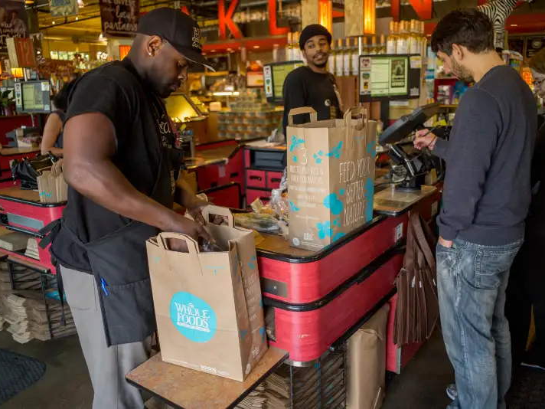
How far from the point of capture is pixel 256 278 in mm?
1732

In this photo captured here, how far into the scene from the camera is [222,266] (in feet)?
5.00

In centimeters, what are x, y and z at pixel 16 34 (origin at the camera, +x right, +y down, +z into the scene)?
(-510, -339, 946)

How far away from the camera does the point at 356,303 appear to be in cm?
219

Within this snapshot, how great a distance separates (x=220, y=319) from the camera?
1.61m

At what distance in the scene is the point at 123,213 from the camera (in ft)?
4.94

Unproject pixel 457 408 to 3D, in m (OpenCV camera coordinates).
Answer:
(0.90, 0.99, 2.32)

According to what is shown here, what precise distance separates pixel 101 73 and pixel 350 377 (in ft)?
5.73

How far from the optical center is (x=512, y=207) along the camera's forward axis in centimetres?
190

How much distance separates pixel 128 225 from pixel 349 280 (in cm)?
98

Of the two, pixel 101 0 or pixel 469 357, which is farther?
pixel 101 0

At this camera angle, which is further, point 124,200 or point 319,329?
point 319,329

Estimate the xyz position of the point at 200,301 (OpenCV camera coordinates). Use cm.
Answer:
(-25, 33, 162)

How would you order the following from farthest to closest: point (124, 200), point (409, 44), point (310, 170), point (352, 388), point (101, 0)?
point (101, 0) → point (409, 44) → point (352, 388) → point (310, 170) → point (124, 200)

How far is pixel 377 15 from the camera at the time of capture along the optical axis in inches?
474

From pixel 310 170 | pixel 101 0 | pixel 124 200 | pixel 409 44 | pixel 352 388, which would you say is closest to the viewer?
pixel 124 200

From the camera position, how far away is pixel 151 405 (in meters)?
2.33

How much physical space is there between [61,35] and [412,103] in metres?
19.4

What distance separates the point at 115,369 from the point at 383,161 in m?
3.31

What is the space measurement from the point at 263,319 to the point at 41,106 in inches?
239

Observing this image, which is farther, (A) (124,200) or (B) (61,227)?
(B) (61,227)

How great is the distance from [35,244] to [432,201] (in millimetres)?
2482

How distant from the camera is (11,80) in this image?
31.0ft
